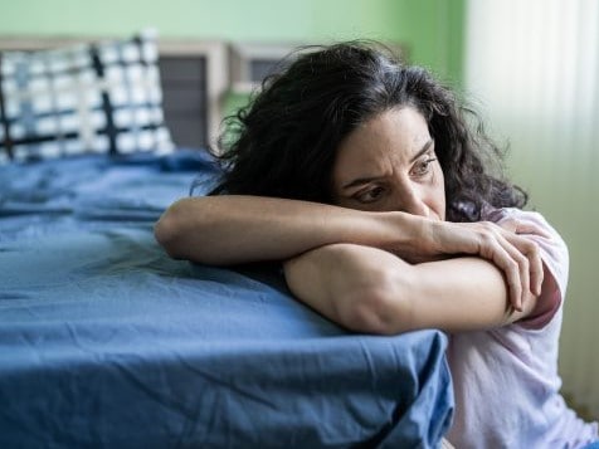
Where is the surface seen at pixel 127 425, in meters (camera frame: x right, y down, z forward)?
(-0.15, 0.17, 0.62)

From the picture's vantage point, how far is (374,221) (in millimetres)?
808

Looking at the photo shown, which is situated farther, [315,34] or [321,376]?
[315,34]

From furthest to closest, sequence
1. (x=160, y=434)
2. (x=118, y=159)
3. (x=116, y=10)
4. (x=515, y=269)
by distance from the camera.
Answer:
1. (x=116, y=10)
2. (x=118, y=159)
3. (x=515, y=269)
4. (x=160, y=434)

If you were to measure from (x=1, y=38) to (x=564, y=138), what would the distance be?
215 cm

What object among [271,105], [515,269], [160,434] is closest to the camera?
[160,434]

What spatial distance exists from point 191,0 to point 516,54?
1376mm

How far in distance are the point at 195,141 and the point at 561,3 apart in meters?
1.60

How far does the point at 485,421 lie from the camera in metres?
0.79

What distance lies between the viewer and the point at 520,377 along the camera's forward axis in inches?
31.7

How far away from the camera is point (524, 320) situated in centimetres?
81

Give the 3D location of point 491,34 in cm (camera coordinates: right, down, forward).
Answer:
(69, -69, 249)

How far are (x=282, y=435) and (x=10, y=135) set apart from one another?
7.10 feet

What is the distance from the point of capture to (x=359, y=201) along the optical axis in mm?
925

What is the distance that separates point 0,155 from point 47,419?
6.89 feet

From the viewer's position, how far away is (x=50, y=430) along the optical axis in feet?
1.99

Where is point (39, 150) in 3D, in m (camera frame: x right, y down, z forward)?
(-0.91, -0.26, 2.50)

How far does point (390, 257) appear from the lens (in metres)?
0.72

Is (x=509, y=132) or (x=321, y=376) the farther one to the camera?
(x=509, y=132)

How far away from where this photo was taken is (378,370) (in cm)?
63

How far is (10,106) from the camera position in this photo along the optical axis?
248 centimetres

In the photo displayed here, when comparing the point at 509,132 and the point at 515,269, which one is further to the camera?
the point at 509,132

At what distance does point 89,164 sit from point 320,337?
72.9 inches
